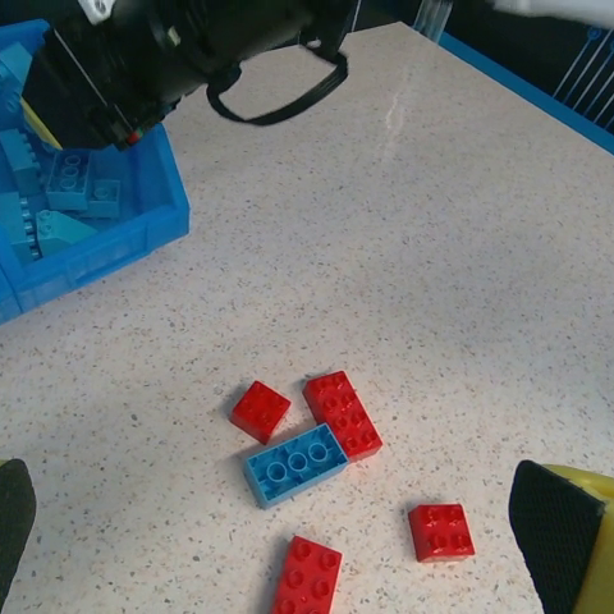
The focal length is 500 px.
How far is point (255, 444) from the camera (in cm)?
35.8
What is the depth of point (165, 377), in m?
0.380
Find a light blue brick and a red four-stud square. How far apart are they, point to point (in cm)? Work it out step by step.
Light blue brick: at (288, 467), depth ~ 32.9 cm
Red four-stud square: at (439, 527), depth ~ 32.1 cm
Offset across the image ~ 10.5 cm
Depth offset = 32.9 - 32.1 = 0.8 cm
Distance = sqrt(offset across the image**2 + depth offset**2) = sqrt(10.5**2 + 0.8**2) = 10.5 cm
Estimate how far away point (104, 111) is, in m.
0.268
